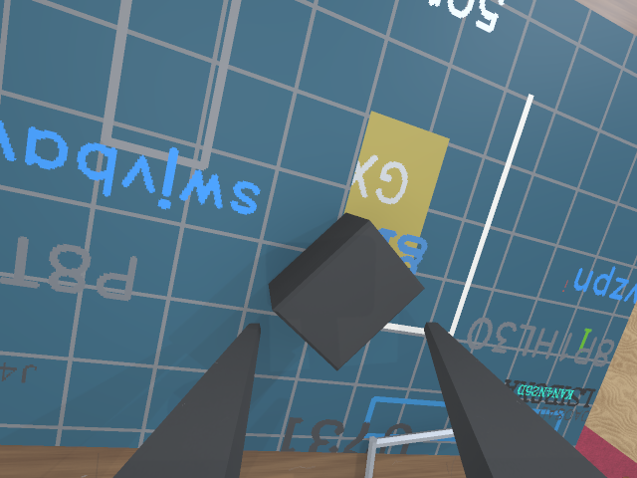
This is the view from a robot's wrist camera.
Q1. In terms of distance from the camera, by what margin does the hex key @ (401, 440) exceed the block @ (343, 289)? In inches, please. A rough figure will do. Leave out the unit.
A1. 2

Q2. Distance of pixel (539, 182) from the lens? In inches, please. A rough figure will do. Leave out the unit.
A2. 7

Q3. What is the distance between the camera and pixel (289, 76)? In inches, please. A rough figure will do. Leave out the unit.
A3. 5

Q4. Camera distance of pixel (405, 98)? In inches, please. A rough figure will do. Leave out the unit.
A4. 5

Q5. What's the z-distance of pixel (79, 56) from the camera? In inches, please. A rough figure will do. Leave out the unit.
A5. 4

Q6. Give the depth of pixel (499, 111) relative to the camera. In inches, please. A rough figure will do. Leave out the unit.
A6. 6

